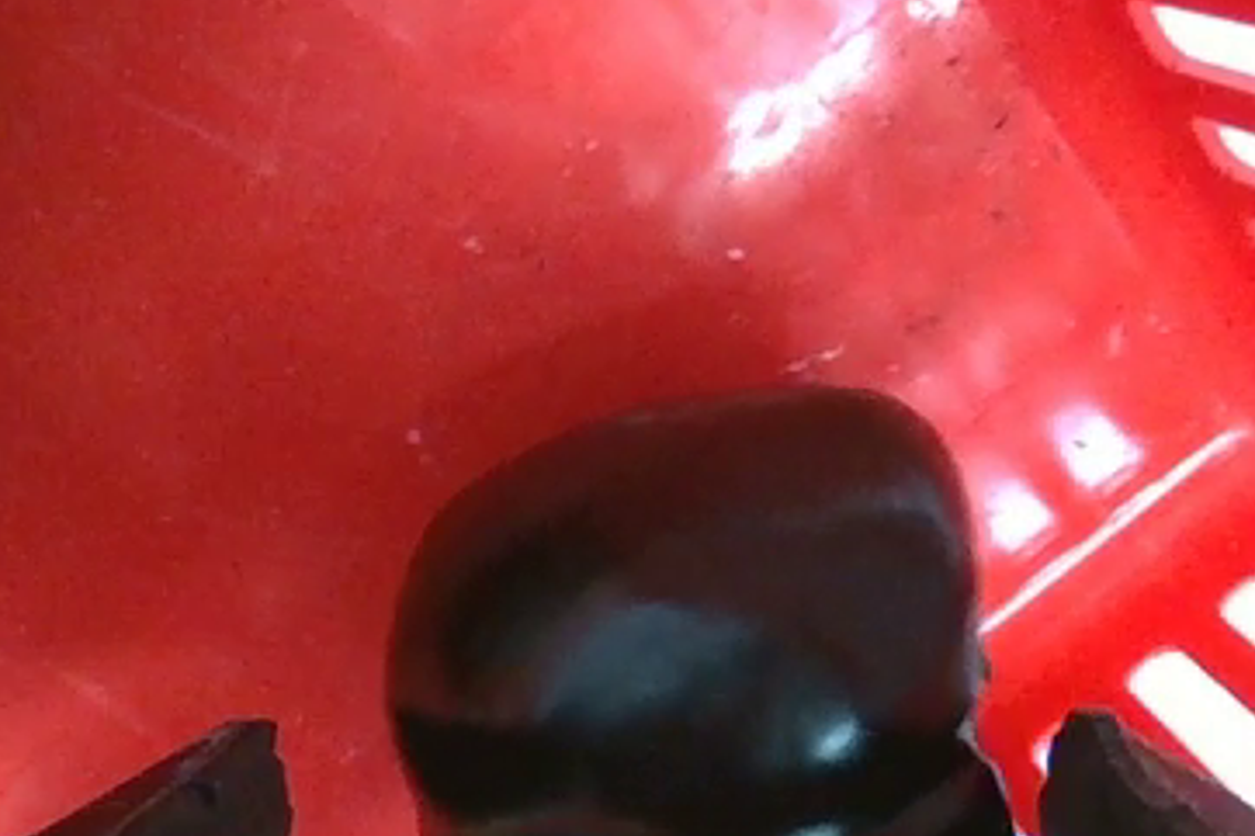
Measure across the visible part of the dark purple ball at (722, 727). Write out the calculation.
Real size ≈ 5.3 cm
Edges: (405, 776), (974, 689)
Apparent size = √((974 − 405)² + (776 − 689)²) = 576 px
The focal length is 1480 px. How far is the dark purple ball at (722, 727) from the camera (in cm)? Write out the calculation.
Depth = focal length × real size / apparent size = 1480 × 5.3 / 576 = 13.6 cm
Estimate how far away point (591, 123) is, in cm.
14.6
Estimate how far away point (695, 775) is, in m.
0.126
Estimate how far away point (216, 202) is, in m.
0.141
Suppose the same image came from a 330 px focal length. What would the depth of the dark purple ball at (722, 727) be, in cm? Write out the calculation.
Depth = focal length × real size / apparent size = 330 × 5.3 / 576 = 3.0 cm
